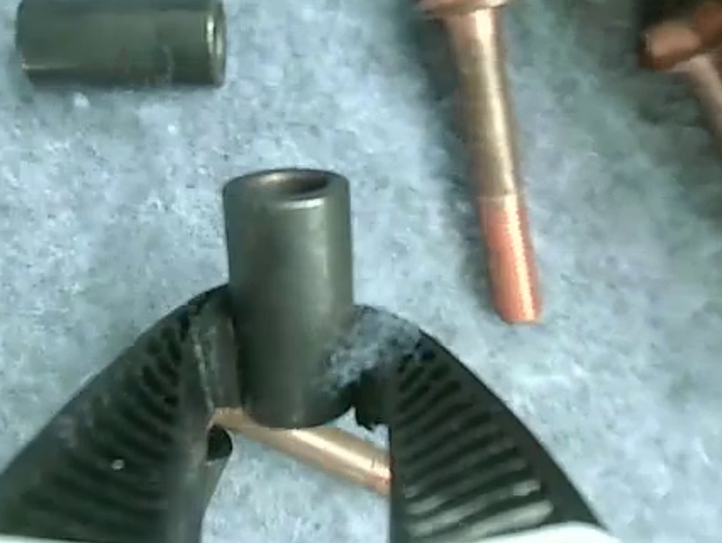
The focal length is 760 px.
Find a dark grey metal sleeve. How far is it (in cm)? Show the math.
Location: (287, 216)
Endpoints: (285, 169), (297, 425)
Size in the image = √((297 − 285)² + (425 − 169)²) = 256 px
True size ≈ 3.8 cm
Distance = focal length × true size ÷ size in the image = 760 × 3.8 ÷ 256 = 11.3 cm
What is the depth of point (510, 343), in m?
0.165
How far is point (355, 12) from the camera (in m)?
0.147
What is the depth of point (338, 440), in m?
0.163
